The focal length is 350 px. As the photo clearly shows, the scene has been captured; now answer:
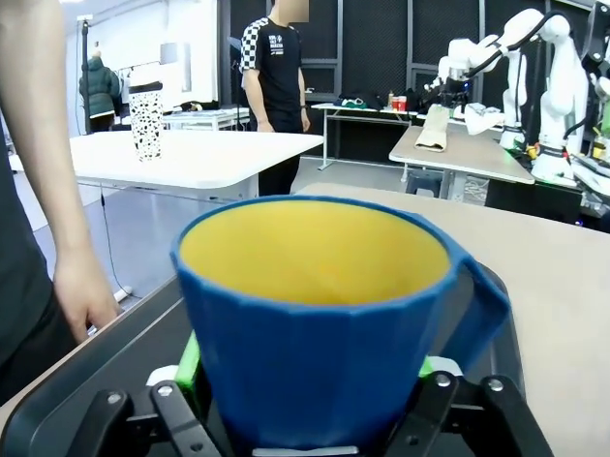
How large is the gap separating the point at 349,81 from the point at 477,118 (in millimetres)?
1857

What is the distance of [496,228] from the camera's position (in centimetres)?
41.6

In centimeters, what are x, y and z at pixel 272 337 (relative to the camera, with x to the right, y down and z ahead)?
(-0.6, 2.1, 6.7)

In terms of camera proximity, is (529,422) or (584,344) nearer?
(529,422)

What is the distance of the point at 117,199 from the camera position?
3.073 meters

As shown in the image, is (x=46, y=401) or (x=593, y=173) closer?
(x=46, y=401)

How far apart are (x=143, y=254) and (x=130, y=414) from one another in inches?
88.05

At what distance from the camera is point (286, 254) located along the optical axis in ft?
0.424

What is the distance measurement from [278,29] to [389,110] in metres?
2.113

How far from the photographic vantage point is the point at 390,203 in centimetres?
49.0

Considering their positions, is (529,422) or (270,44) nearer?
(529,422)

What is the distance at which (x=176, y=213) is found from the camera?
2762mm

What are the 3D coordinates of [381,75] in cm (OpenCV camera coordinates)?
(96.3, -192.2, 403.8)

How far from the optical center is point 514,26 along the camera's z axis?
1057 mm

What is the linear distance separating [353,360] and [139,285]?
1.956 meters

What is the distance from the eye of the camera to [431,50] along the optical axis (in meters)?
3.729

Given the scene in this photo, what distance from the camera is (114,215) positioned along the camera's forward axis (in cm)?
271.3
